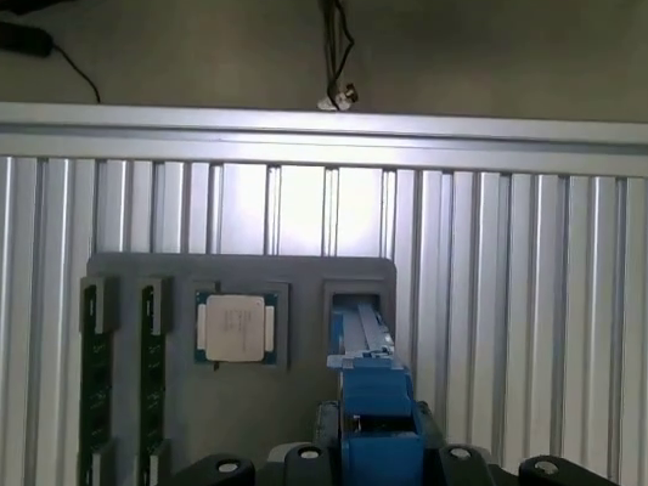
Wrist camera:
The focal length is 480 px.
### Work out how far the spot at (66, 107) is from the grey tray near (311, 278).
About 0.205 m.

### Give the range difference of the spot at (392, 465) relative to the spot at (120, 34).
About -1.055 m.

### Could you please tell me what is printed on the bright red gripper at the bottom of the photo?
The gripper parts at the bottom are blue and black rather than bright red, and I can't make out any printing on them.

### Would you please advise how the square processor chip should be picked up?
Please grip it gently by its edges, and avoid touching the contacts on its underside.

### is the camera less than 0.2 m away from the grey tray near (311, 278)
No.

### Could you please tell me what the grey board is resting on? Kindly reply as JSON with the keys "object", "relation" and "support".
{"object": "grey board", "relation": "on", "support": "ridged silver metal surface"}

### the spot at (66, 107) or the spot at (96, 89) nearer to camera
The spot at (66, 107).

